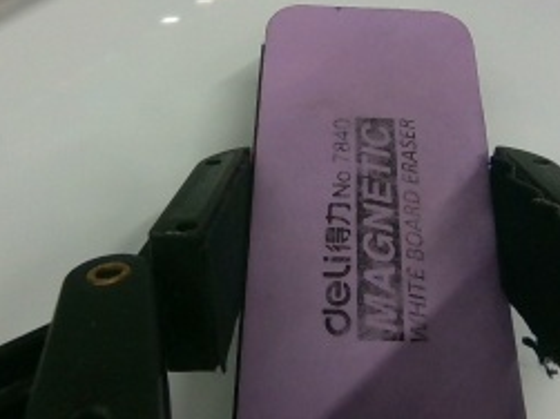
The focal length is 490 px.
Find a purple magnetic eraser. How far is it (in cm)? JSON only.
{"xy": [380, 353], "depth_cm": 7.8}
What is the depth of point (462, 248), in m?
0.086
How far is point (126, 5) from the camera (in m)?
0.156
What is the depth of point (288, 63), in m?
0.101
